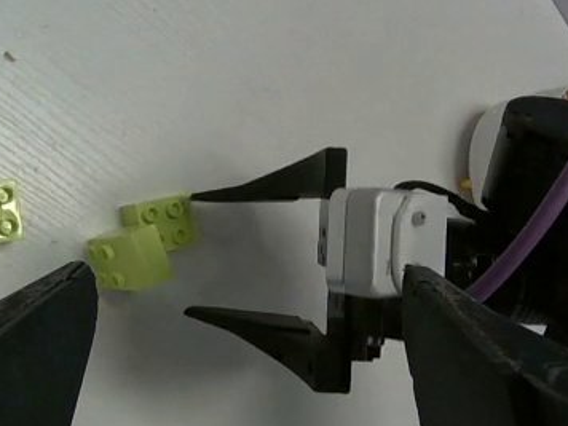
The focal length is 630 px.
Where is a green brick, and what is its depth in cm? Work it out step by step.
Pixel: (130, 257)
Opposite edges: (120, 232), (139, 290)
Size in pixels = sqrt((139 - 120)**2 + (290 - 232)**2) = 61 px
True size ~ 3.3 cm
Distance from the camera = focal length * true size / size in pixels = 630 * 3.3 / 61 = 34.1 cm
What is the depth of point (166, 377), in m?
0.39
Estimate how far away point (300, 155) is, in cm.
47.3
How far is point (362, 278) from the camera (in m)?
0.23
